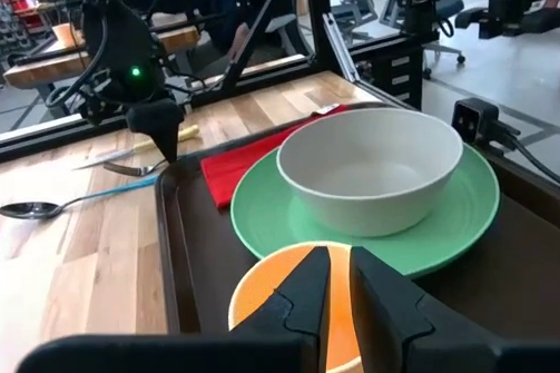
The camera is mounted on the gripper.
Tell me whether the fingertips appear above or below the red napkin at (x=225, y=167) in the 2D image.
below

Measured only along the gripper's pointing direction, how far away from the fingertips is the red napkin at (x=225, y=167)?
37.9 centimetres

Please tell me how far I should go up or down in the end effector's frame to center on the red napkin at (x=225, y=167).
down 6.6 centimetres

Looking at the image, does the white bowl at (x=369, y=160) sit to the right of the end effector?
yep

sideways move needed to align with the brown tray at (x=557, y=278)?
right 18.2 centimetres

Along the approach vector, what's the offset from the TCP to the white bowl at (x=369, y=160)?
32.0 centimetres

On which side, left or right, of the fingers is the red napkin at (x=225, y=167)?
left

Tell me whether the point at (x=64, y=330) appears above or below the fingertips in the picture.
below

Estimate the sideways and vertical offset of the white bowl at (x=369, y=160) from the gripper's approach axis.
right 5.7 centimetres / down 4.3 centimetres

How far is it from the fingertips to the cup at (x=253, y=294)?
11.2 centimetres

